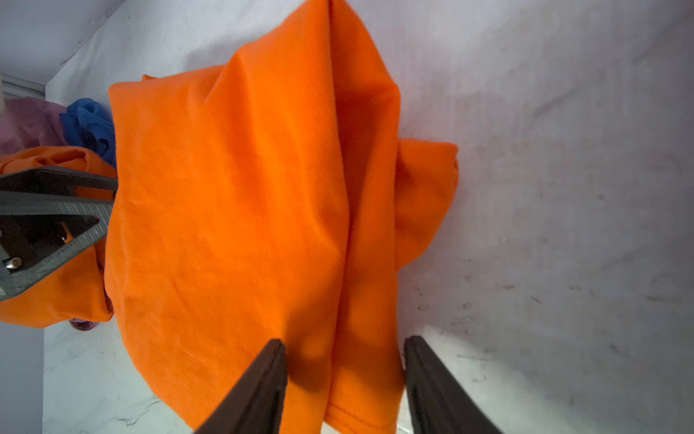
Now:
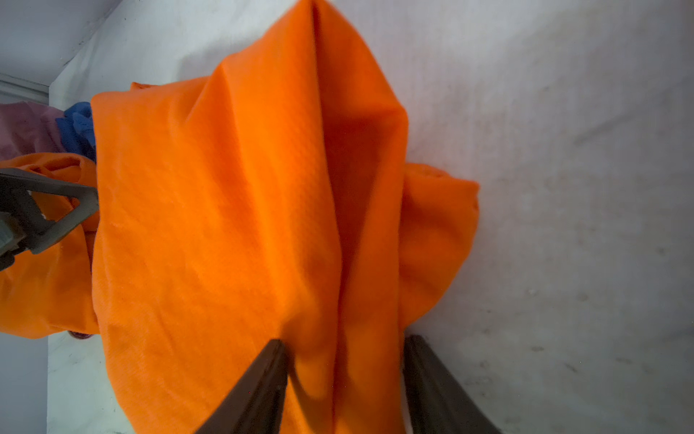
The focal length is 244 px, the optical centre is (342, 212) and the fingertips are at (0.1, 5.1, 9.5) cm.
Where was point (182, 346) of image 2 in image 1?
[200, 309]
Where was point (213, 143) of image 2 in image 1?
[228, 121]
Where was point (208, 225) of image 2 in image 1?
[220, 196]
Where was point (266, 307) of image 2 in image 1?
[273, 270]
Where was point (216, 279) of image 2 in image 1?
[226, 247]
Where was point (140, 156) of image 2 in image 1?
[159, 137]
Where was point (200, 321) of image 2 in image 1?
[212, 286]
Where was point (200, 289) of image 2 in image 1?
[211, 257]
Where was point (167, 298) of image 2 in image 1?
[181, 268]
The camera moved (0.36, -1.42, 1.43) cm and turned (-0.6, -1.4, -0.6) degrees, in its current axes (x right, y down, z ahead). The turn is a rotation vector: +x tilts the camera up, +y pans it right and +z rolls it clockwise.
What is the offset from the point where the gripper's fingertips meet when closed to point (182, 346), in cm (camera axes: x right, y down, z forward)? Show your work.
In image 1: (200, 309)
Lens distortion: small
With the camera's turn undone = (200, 309) rotated by (0.6, 1.4, 0.6) degrees = (207, 303)
Shift in y = 303 - 346 = -43 px
Pixels from centre = 303 - 212 = 91 px
Depth = (focal length * move down - pixels from centre * move ahead) / shift = (244 * (-1.42) - 91 * 1.43) / (-43) = (-346.48 - 130.13) / (-43) = -476.61 / (-43) = 11.1 cm
Right of the camera ≈ -7.3 cm
Down from the camera ≈ 5.7 cm
From the fingertips = (right, down, depth) - fingertips = (-7.3, 5.7, 11.1) - (0.1, 5.1, 9.5) = (-7.4, 0.6, 1.6) cm
If I closed now, would that point be between the fingertips? no
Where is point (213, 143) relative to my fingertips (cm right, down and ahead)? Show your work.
In image 1: (228, 121)
Lens distortion: small
With the camera's turn undone = (228, 121) rotated by (0.6, 1.4, 0.6) degrees = (236, 118)
Shift in y = 118 - 143 = -25 px
Pixels from centre = 118 - 212 = -94 px
Depth = (focal length * move down - pixels from centre * move ahead) / shift = (244 * (-1.42) - (-94) * 1.43) / (-25) = (-346.48 - (-134.42)) / (-25) = -212.06 / (-25) = 8.5 cm
Right of the camera ≈ -4.5 cm
Down from the camera ≈ -2.2 cm
From the fingertips = (right, down, depth) - fingertips = (-4.5, -2.2, 8.5) - (0.1, 5.1, 9.5) = (-4.6, -7.3, -1.0) cm
If I closed now, would that point be between the fingertips? no
